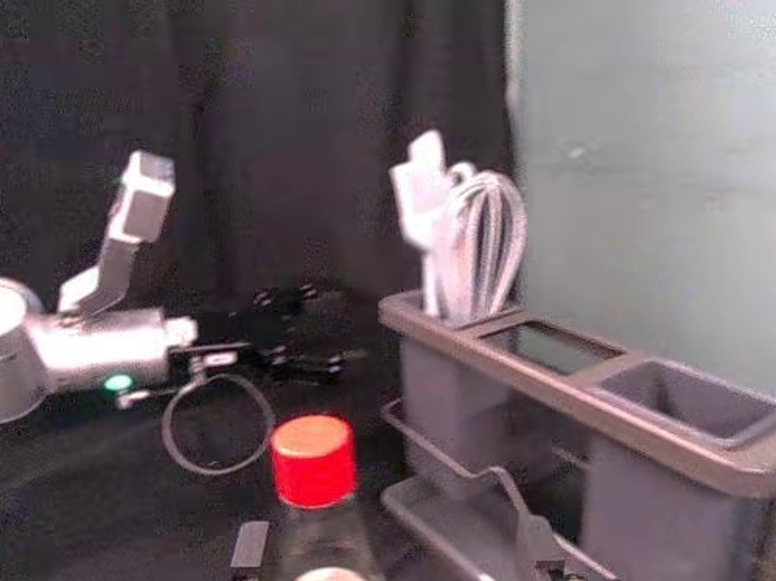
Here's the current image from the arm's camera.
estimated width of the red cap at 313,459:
2.9 cm
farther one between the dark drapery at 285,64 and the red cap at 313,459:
the dark drapery
